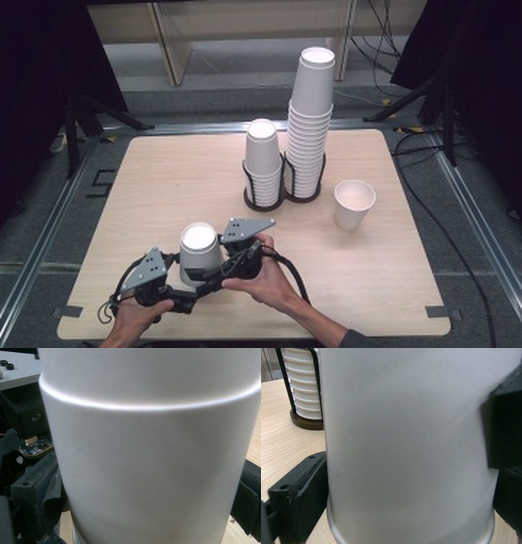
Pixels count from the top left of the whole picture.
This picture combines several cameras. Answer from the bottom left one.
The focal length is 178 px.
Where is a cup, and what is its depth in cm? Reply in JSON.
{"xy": [151, 454], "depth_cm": 4.5}
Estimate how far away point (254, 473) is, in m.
0.07
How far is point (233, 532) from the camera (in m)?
0.19
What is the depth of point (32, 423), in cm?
13.2
